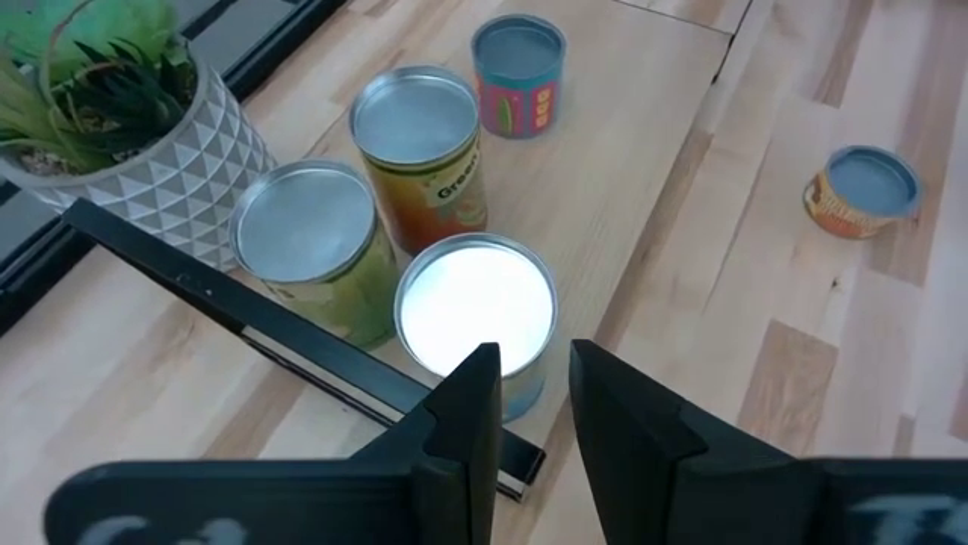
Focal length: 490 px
Compared with the spot now at the image centre, does the yellow-patterned can at (862,194) slip out of the picture earlier or later when the camera turns left?
Answer: earlier
From the camera's view, can you rule out the blue-topped can at (519,43) being to the right of the yellow-patterned can at (862,194)?
Answer: yes
If the image is revealed gradually from the bottom up, which of the yellow-patterned can at (862,194) or the white-topped can at (475,294) appears last?
Answer: the yellow-patterned can
